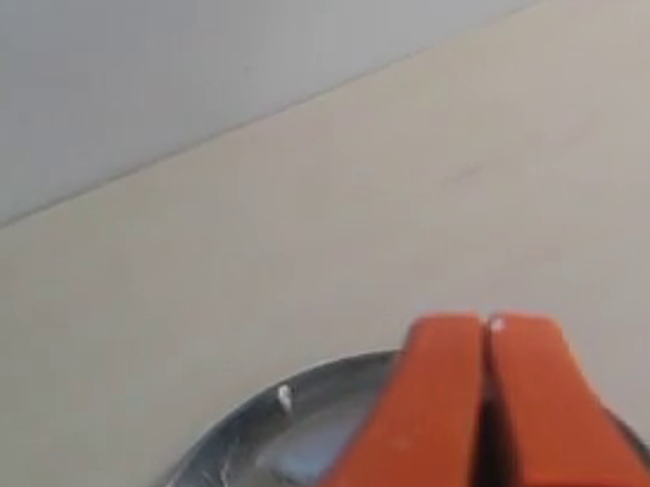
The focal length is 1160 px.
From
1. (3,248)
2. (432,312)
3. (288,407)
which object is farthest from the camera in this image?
(3,248)

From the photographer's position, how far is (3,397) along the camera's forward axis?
654 millimetres

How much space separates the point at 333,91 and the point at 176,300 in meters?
0.231

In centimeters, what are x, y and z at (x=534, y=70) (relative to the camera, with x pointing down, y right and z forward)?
(-13.1, 15.9, 87.3)

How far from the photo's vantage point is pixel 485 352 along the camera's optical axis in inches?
4.22

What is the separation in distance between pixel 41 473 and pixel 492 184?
326mm

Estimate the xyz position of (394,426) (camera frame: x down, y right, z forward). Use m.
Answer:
(0.014, 0.006, 0.094)

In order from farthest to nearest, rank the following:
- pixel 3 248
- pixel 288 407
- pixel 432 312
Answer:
1. pixel 3 248
2. pixel 432 312
3. pixel 288 407

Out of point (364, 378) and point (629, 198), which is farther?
point (629, 198)

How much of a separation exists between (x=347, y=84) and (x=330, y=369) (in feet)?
0.969

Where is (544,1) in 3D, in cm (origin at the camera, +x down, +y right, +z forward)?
(-20.2, 18.3, 95.6)

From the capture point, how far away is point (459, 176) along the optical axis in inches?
30.66

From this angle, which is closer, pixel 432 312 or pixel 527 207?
pixel 432 312

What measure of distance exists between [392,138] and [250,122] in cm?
10.2

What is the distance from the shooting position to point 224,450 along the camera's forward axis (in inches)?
23.80

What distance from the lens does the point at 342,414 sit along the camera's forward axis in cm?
62.8

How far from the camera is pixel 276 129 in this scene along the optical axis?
82.6 centimetres

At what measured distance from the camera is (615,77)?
0.864m

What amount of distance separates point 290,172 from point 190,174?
6.5 centimetres

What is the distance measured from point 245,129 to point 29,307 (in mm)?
200

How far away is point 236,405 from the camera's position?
2.101 ft

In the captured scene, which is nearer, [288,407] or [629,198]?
[288,407]

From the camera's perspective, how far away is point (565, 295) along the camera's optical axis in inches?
27.09
